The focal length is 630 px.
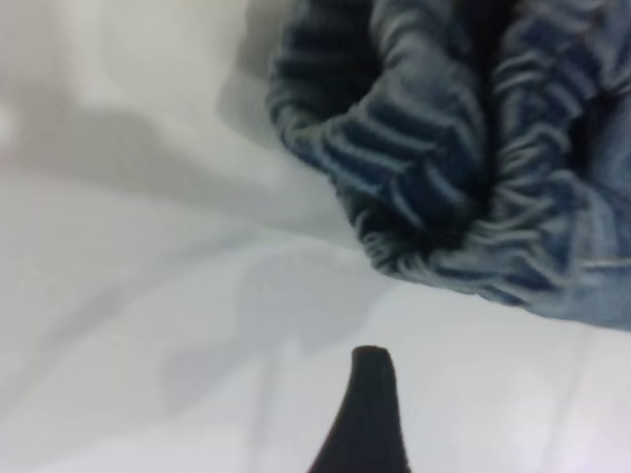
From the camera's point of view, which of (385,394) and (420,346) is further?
(420,346)

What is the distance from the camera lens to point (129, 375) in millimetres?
128

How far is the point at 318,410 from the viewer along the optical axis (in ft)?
0.496

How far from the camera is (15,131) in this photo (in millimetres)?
110

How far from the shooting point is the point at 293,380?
146 mm

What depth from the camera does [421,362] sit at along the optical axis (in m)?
0.163

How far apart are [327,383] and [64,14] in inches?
3.74

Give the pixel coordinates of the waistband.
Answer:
(445, 177)

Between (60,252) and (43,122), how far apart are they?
23 millimetres

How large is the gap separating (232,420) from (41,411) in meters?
0.040

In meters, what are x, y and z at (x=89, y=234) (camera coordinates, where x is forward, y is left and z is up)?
(0.119, 0.042, 0.000)

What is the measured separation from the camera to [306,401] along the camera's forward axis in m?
0.149

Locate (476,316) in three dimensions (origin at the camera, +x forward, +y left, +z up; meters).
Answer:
(0.170, -0.043, -0.021)

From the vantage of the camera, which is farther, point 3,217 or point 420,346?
point 420,346

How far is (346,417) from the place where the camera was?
0.100 m

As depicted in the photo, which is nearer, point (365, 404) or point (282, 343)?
point (365, 404)

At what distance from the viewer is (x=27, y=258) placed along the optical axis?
114 millimetres

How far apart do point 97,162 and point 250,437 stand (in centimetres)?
6.9
